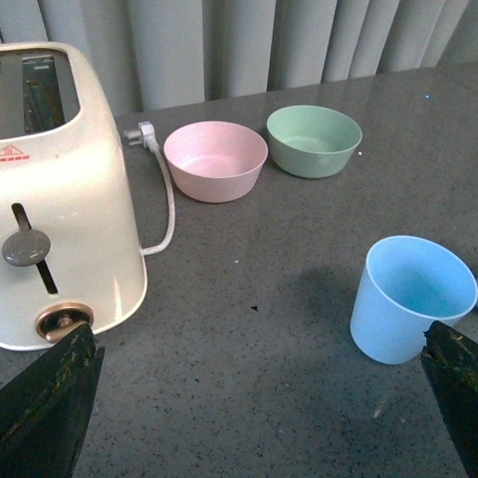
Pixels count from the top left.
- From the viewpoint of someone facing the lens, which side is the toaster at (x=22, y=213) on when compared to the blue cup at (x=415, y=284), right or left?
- Right
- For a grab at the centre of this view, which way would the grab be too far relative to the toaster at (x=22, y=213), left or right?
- Right
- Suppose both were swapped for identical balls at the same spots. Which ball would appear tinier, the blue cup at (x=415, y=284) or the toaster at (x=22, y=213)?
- The blue cup
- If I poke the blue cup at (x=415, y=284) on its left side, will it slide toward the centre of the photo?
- No
